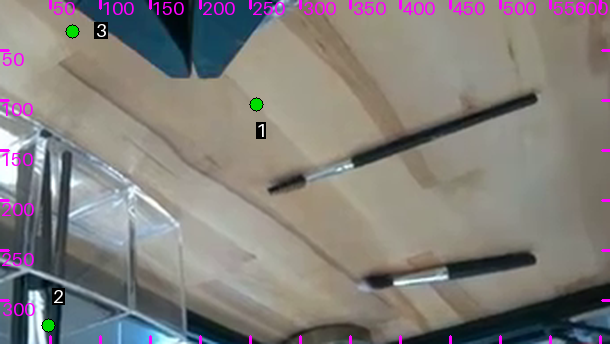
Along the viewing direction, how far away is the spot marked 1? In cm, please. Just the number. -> 29.2
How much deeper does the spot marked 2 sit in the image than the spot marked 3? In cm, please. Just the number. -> 5.7
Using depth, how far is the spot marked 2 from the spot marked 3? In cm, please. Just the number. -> 15.4
